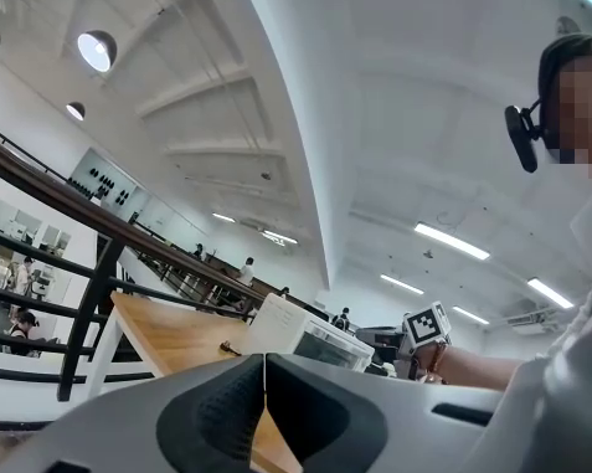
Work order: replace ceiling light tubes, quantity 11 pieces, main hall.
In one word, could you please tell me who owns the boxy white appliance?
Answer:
Unknown
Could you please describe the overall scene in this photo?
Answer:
This is a wide, tilted view of a large indoor space with a white ceiling, long bright light fixtures and a dark railing on the left. A boxy white appliance sits near a wooden tabletop beyond the dark gripper jaws at the bottom. A person is partly visible on the right, and several other people can be seen in the background.
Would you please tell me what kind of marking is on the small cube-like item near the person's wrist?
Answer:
It has a black-and-white square marker pattern, similar to a printed code.
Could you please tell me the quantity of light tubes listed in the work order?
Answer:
11 pieces
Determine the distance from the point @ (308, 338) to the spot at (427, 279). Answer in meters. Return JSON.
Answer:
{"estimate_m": 5.88}
